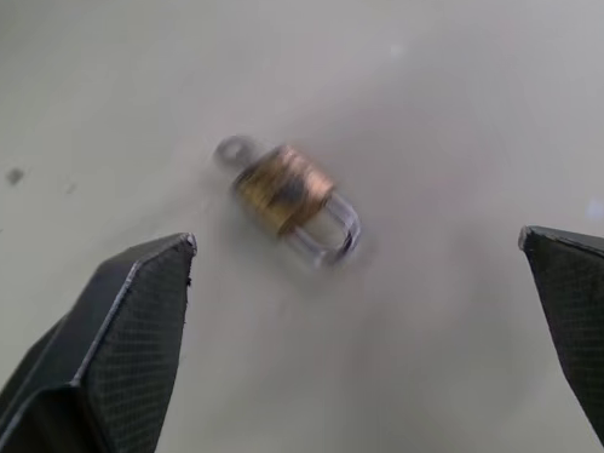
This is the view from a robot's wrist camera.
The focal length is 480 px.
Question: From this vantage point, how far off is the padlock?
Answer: From the lens, the padlock is about 14.8 centimetres away.

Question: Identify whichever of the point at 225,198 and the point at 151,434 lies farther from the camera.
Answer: In terms of distance to the camera, between the point at 225,198 and the point at 151,434 the larger belongs to the point at 225,198.

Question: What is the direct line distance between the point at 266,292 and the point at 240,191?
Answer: The real-world distance between the point at 266,292 and the point at 240,191 is approximately 3.4 centimetres.

